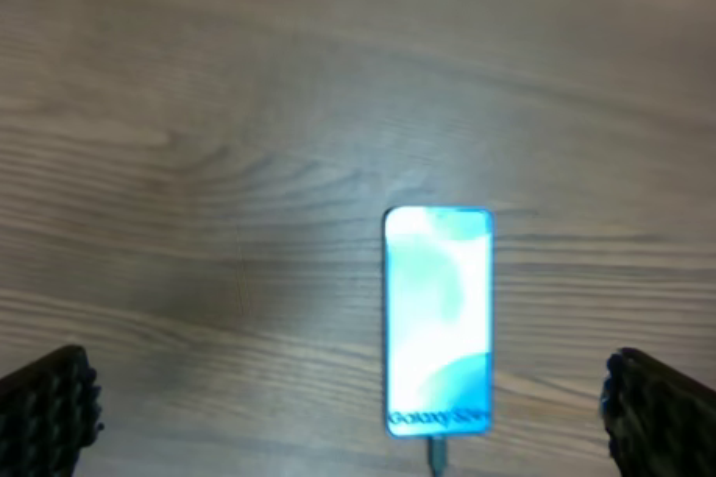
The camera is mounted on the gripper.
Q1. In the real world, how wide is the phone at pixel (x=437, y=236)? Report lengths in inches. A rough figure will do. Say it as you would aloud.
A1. three inches

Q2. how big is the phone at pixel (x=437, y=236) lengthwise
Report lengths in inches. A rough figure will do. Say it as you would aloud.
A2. six inches

